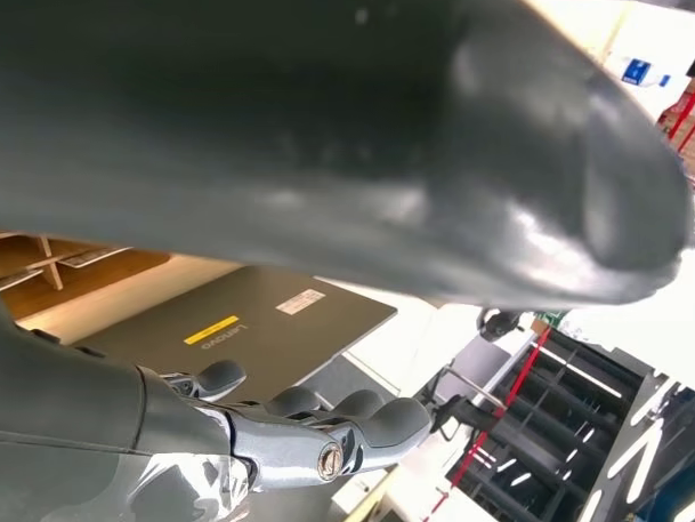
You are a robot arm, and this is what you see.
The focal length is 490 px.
direct distance the laptop lid located at (240, 323)–point (134, 331) - 12 centimetres
the laptop lid located at (240, 323) distance from viewpoint - 57 centimetres
deeper object, point (202, 329) vs point (276, 284) - Point (276, 284)
dist point (360, 322) to point (49, 300) - 34 centimetres
spatial distance point (293, 303) to point (276, 284) - 6 centimetres
point (293, 303) depth - 62 centimetres
more distant: point (134, 331) or point (49, 300) - Point (134, 331)
